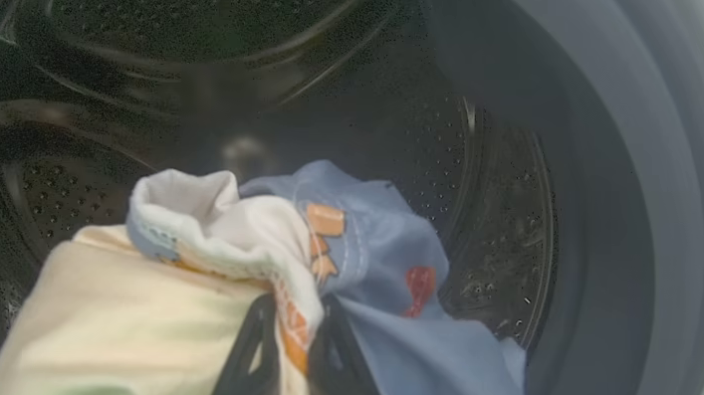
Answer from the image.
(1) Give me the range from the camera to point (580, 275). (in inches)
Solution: 7.4 in
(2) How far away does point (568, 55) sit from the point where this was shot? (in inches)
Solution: 4.8 in
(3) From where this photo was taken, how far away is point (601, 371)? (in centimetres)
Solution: 18.3 cm
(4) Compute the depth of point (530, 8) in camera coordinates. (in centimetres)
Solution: 11.5 cm
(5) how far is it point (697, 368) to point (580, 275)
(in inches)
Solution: 1.8 in
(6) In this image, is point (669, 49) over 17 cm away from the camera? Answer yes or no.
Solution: no
